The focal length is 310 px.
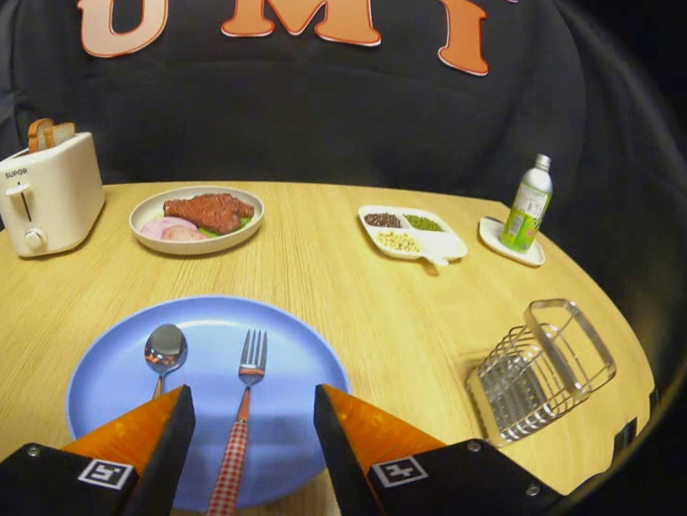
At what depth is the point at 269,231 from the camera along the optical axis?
44.4 centimetres

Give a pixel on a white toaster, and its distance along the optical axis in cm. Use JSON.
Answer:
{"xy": [46, 195], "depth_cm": 24.7}

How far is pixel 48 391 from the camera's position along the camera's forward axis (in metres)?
0.14

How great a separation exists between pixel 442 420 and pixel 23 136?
43.76 inches

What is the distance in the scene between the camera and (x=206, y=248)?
353 mm

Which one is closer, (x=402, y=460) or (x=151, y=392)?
(x=402, y=460)

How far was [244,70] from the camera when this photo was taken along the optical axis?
0.54m

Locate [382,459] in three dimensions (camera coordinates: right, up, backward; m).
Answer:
(0.018, -0.072, -0.080)

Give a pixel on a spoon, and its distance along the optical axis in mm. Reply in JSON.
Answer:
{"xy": [164, 350], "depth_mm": 203}

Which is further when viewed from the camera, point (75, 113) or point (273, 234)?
point (75, 113)

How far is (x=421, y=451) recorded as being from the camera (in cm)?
8.4

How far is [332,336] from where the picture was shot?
10.98 inches

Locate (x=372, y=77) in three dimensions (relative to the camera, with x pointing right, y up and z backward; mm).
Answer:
(97, 456, -593)

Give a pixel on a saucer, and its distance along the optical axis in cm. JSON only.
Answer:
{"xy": [496, 241], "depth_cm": 51.2}

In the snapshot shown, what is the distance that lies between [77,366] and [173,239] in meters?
0.24

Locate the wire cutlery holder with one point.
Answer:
(537, 372)

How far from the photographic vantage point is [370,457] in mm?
82

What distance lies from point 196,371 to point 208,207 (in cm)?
30.1

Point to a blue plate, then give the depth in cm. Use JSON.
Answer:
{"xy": [286, 358], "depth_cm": 23.7}

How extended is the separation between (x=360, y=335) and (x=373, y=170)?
1.815ft

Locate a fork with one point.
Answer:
[241, 416]

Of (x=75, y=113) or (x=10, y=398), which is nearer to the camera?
(x=10, y=398)

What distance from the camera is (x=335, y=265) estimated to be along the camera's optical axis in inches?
15.32
